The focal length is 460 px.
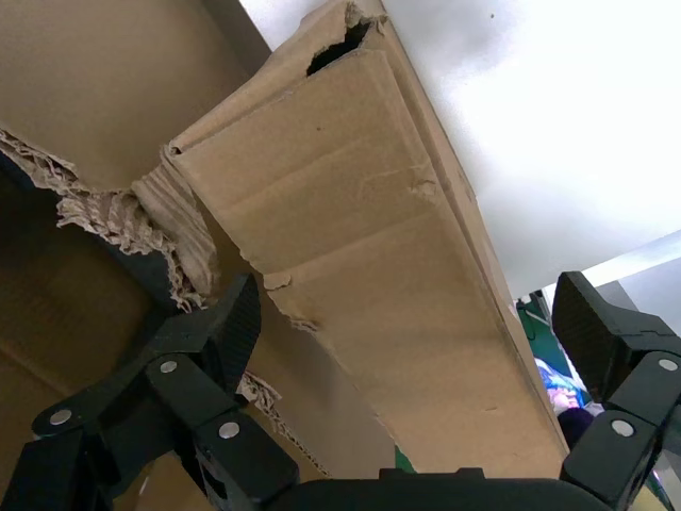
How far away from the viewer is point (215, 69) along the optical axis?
306 millimetres

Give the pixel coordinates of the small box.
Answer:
(376,244)

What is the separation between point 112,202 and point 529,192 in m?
0.301

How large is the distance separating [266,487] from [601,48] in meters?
0.328

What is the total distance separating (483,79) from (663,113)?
0.421 ft

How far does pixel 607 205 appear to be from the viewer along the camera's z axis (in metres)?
0.357

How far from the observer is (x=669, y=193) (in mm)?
340

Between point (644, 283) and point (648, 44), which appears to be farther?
point (644, 283)

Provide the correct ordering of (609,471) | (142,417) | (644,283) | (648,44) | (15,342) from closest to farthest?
(609,471) → (142,417) → (648,44) → (15,342) → (644,283)

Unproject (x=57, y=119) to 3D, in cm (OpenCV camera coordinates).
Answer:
(-10.1, -4.9, 17.2)

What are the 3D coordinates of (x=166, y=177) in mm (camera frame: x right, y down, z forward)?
(-71, -32, 194)

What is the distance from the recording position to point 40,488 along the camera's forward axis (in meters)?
0.077

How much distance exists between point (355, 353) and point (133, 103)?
15.8 cm

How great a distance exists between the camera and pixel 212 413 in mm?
92

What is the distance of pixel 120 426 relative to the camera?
0.098 m

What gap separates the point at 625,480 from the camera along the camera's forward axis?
6.9 centimetres

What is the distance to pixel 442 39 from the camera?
0.298 metres

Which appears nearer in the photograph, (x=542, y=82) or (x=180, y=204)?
(x=180, y=204)
